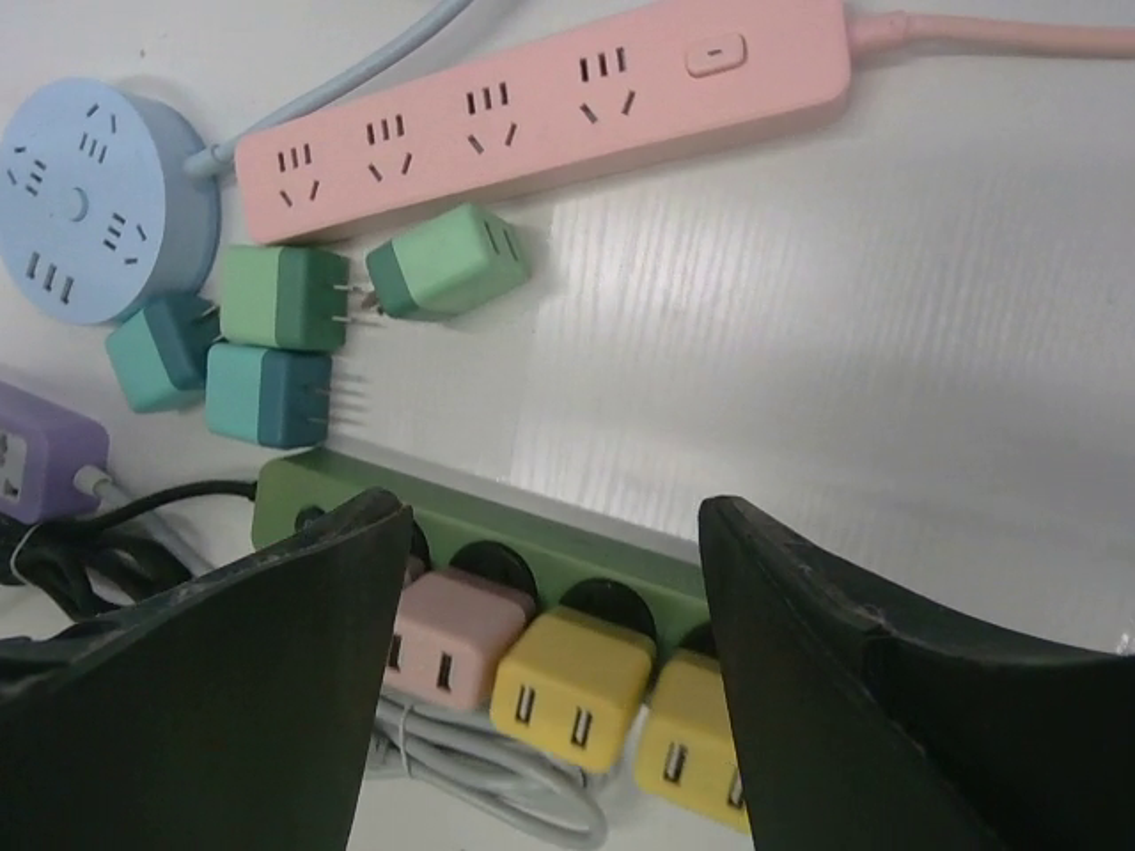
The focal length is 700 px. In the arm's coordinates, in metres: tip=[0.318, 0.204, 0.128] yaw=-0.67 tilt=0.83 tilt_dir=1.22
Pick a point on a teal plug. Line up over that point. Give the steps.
Teal plug: at (458, 261)
Where the gripper would land: (659, 441)
Gap right in the image ≈ -0.061 m
Gap up in the image ≈ 0.063 m
Image right, in the arm's axes = (cos(yaw), sin(yaw)) = (cos(-0.67), sin(-0.67)) = (0.784, -0.621)
Image up, in the arm's axes = (-sin(yaw), cos(yaw)) = (0.621, 0.784)
Move = gap right × image right + gap up × image up = -0.061 × (0.784, -0.621) + 0.063 × (0.621, 0.784) = (-0.009, 0.087) m
New position = tip + move = (0.318, 0.204) + (-0.009, 0.087) = (0.309, 0.291) m
Distance to move = √((-0.009)² + 0.087²) = 0.087 m
Lined up before moving (within 0.02 m)? 0.087 ≥ 0.02, so no
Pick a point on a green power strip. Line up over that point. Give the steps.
Green power strip: at (302, 486)
Where the gripper would land: (659, 441)
Gap right in the image ≈ -0.138 m
Gap up in the image ≈ -0.022 m
Image right, in the arm's axes = (cos(yaw), sin(yaw)) = (cos(-0.67), sin(-0.67)) = (0.784, -0.621)
Image up, in the arm's axes = (-sin(yaw), cos(yaw)) = (0.621, 0.784)
Move = gap right × image right + gap up × image up = -0.138 × (0.784, -0.621) + (-0.022) × (0.621, 0.784) = (-0.122, 0.068) m
New position = tip + move = (0.318, 0.204) + (-0.122, 0.068) = (0.196, 0.272) m
Distance to move = √((-0.122)² + 0.068²) = 0.140 m
Lined up before moving (within 0.02 m)? 0.140 ≥ 0.02, so no
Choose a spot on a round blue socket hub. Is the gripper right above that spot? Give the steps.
Round blue socket hub: at (109, 229)
Where the gripper would land: (659, 441)
Gap right in the image ≈ -0.237 m
Gap up in the image ≈ 0.085 m
Image right, in the arm's axes = (cos(yaw), sin(yaw)) = (cos(-0.67), sin(-0.67)) = (0.784, -0.621)
Image up, in the arm's axes = (-sin(yaw), cos(yaw)) = (0.621, 0.784)
Move = gap right × image right + gap up × image up = -0.237 × (0.784, -0.621) + 0.085 × (0.621, 0.784) = (-0.133, 0.214) m
New position = tip + move = (0.318, 0.204) + (-0.133, 0.214) = (0.185, 0.418) m
Distance to move = √((-0.133)² + 0.214²) = 0.252 m
Lined up (within 0.02 m)? 0.252 ≥ 0.02, so no
